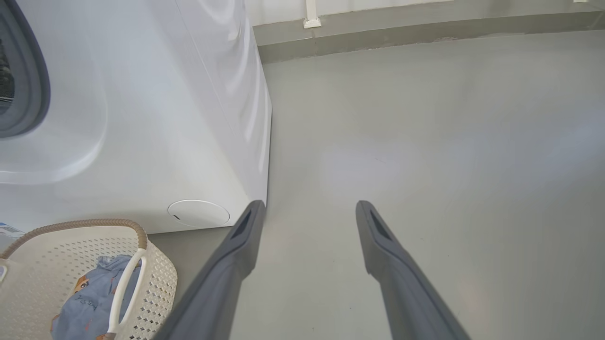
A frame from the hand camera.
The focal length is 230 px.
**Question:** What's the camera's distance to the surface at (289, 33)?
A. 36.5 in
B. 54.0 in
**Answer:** A.

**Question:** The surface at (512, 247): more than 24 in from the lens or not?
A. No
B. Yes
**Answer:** A.

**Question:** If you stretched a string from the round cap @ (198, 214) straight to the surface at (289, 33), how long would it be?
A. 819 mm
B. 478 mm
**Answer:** A.

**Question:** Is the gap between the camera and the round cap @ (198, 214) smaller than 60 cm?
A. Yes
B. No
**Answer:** A.

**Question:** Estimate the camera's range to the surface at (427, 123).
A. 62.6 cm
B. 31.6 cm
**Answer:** A.

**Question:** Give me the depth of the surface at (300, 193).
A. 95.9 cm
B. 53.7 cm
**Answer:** B.

